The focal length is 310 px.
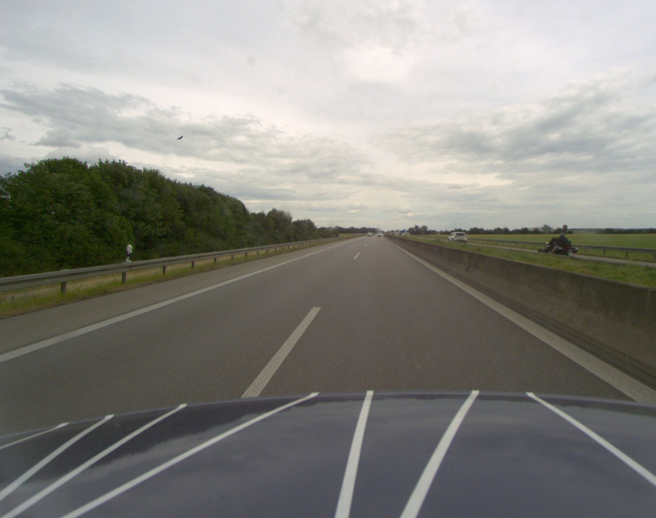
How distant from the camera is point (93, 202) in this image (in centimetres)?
3921

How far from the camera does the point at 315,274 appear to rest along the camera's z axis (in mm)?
12897

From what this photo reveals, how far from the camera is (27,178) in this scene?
1351 inches

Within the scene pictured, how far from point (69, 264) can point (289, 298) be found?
119 ft

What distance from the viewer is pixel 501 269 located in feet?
22.5

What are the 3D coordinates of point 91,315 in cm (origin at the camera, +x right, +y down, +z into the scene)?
(-511, 121, 785)

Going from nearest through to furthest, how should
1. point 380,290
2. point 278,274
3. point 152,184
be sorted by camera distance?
point 380,290 → point 278,274 → point 152,184

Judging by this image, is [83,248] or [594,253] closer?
[594,253]

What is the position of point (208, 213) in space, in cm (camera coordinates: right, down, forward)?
(-2304, -918, 6562)

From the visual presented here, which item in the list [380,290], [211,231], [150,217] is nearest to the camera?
[380,290]

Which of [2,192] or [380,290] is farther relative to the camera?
[2,192]

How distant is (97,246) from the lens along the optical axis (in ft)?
119

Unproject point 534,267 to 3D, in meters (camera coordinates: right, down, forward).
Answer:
(4.96, 0.23, 6.84)

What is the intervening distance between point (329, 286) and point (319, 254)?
14.6 metres

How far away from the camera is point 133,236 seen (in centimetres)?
4273

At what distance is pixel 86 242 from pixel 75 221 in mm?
2809

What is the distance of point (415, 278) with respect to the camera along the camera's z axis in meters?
10.5

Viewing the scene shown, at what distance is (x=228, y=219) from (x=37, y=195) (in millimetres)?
28867

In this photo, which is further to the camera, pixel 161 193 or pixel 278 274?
pixel 161 193

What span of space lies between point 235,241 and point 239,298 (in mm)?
55871

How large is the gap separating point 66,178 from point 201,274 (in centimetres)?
3242

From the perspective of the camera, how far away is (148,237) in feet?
159

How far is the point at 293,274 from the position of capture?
43.4 ft
